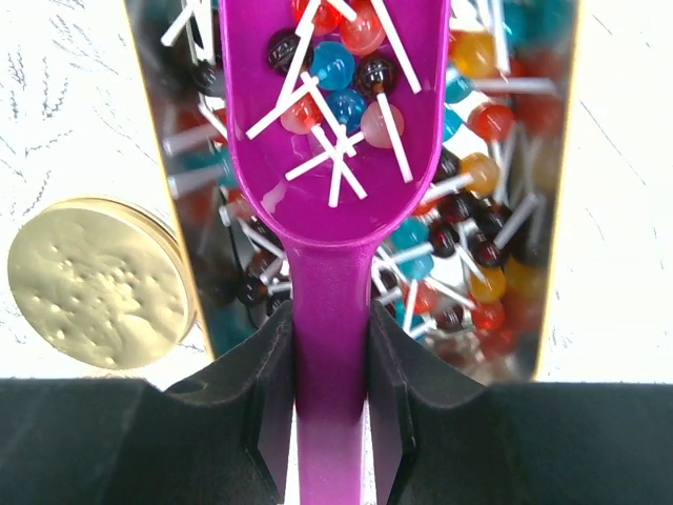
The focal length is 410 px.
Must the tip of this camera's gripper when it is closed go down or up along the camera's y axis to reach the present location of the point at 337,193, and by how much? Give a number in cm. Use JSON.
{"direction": "up", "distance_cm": 3.9}

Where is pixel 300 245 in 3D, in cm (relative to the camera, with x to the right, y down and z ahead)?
(-1.0, -0.3, 10.8)

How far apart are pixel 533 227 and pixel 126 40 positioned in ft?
0.545

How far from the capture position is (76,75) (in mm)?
159

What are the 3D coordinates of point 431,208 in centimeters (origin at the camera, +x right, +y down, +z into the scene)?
(3.7, -1.9, 16.0)

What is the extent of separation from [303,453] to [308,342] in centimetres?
3.9

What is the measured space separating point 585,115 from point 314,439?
0.152 meters

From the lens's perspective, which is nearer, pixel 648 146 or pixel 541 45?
pixel 541 45

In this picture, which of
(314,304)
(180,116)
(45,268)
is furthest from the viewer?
(45,268)

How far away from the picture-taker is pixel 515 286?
16.5 centimetres

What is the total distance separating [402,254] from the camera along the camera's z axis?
0.541ft

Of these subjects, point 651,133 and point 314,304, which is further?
point 651,133

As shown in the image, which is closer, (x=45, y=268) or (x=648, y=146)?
(x=648, y=146)

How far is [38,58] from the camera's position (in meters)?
0.158

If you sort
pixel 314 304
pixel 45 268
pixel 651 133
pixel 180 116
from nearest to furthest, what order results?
1. pixel 314 304
2. pixel 180 116
3. pixel 651 133
4. pixel 45 268

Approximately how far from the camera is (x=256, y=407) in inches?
2.61

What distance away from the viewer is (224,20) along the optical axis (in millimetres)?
103

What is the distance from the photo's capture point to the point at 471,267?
0.548 feet

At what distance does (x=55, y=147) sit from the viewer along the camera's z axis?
171 mm

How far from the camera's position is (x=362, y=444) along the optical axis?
0.423 ft

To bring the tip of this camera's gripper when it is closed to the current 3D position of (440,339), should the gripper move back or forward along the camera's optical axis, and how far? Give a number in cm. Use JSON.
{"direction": "forward", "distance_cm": 3.5}

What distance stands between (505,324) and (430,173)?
95 mm

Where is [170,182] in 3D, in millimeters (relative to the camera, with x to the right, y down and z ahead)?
(-50, -22, 123)

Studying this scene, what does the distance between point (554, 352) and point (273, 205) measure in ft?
0.514

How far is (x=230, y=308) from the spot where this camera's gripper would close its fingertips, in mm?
47

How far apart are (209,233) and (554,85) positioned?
12.4 centimetres

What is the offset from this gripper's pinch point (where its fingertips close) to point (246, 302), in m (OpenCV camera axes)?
(-0.038, 0.001, 0.031)
